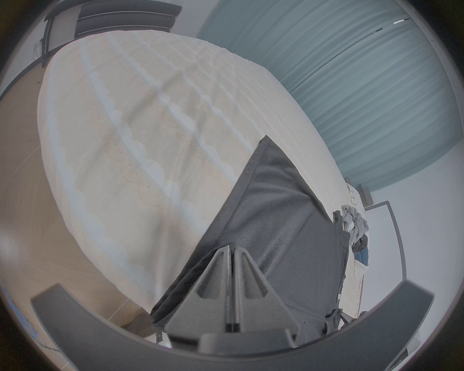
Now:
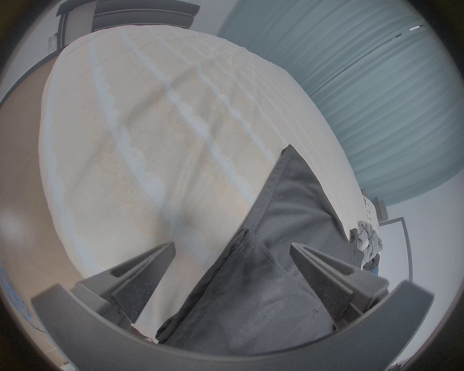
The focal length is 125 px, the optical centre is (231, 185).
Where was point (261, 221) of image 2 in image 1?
[243, 196]
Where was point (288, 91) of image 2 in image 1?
[266, 89]
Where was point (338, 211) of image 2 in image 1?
[319, 195]
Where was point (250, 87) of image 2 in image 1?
[230, 87]
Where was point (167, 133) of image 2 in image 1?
[162, 128]
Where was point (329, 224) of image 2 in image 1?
[309, 203]
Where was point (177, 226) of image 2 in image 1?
[174, 200]
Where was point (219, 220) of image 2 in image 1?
[208, 195]
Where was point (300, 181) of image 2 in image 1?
[276, 166]
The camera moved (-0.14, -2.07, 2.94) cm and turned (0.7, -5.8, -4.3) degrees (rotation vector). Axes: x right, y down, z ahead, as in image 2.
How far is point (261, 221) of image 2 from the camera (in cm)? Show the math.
Same point in image 1: (243, 196)
Lens distortion: small
Corrected for the turn = (243, 196) rotated by (-0.7, 5.8, 4.3) degrees = (255, 199)
Disparity in y = 199 − 221 = -22 px
Pixels from centre = 199 − 185 = 14 px
Depth = (focal length × move down − pixels from centre × move ahead) / disparity = (125 × (-2.07) − 14 × 2.94) / (-22) = (-258.75 − 41.16) / (-22) = -299.91 / (-22) = 13.6 cm
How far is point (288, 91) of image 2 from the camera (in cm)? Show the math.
Same point in image 1: (266, 89)
Lens distortion: too large to triangulate
Depth by eye ≈ 42.4 cm
